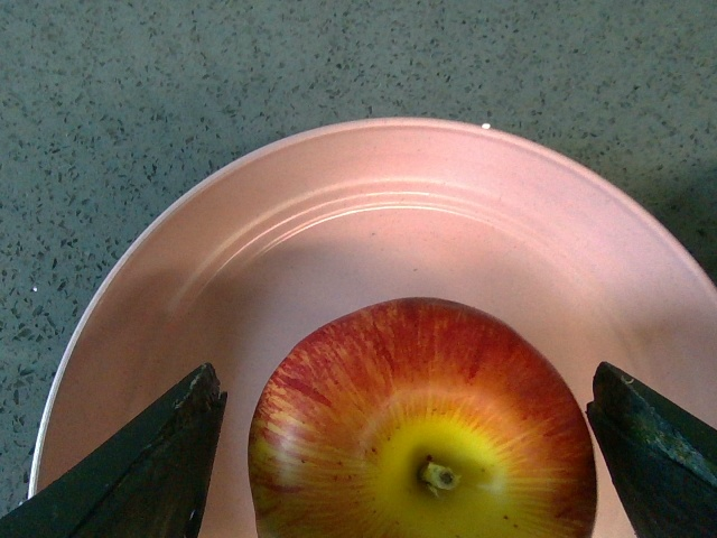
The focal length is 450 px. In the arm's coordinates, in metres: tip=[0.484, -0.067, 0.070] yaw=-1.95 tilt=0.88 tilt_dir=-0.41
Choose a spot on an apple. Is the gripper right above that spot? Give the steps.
Apple: pixel (422, 425)
Going straight down, the gripper lands at: (397, 369)
Error right in the picture: about 0.003 m
Error up in the picture: about -0.013 m
Picture right, in the arm's axes = (cos(yaw), sin(yaw)) = (cos(-1.95), sin(-1.95)) = (-0.370, -0.929)
Picture up, in the arm's axes = (-sin(yaw), cos(yaw)) = (0.929, -0.370)
Move = error right * picture right + error up * picture up = 0.003 * (-0.370, -0.929) + (-0.013) * (0.929, -0.370) = (-0.013, 0.002) m
New position = tip + move = (0.484, -0.067) + (-0.013, 0.002) = (0.471, -0.065) m
Distance to move = sqrt((-0.013)^2 + 0.002^2) = 0.013 m
Lined up (within 0.02 m)? 0.013 < 0.02, so yes
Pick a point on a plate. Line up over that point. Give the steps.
Plate: pixel (370, 151)
Going straight down, the gripper lands at: (397, 369)
Error right in the picture: about -0.005 m
Error up in the picture: about 0.077 m
Picture right, in the arm's axes = (cos(yaw), sin(yaw)) = (cos(-1.95), sin(-1.95)) = (-0.370, -0.929)
Picture up, in the arm's axes = (-sin(yaw), cos(yaw)) = (0.929, -0.370)
Move = error right * picture right + error up * picture up = -0.005 * (-0.370, -0.929) + 0.077 * (0.929, -0.370) = (0.073, -0.024) m
New position = tip + move = (0.484, -0.067) + (0.073, -0.024) = (0.557, -0.091) m
Distance to move = sqrt(0.073^2 + (-0.024)^2) = 0.077 m
Lined up already (within 0.02 m)? 0.077 >= 0.02, so no
